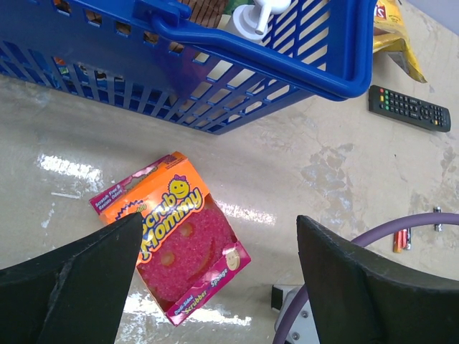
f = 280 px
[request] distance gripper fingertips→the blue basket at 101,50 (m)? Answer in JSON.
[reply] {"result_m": 0.147}
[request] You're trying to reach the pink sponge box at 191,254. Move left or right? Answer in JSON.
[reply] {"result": "left"}
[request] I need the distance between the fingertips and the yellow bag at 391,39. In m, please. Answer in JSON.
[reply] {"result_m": 0.404}
